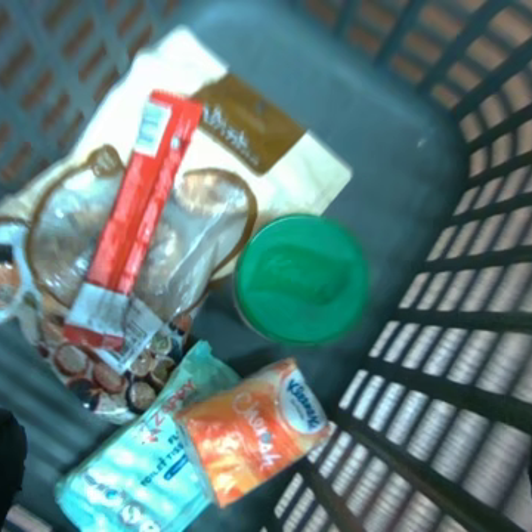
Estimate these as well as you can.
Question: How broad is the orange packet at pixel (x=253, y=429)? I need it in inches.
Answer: 2.0 inches

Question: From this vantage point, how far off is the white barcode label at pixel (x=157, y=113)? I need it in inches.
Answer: 11.2 inches

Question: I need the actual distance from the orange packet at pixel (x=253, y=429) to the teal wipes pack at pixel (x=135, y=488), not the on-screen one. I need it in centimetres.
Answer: 8.2 centimetres

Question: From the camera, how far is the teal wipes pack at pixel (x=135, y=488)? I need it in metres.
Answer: 0.275 metres

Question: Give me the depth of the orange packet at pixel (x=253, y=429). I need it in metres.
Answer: 0.256 metres

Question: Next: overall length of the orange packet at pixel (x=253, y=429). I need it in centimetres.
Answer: 7.5 centimetres

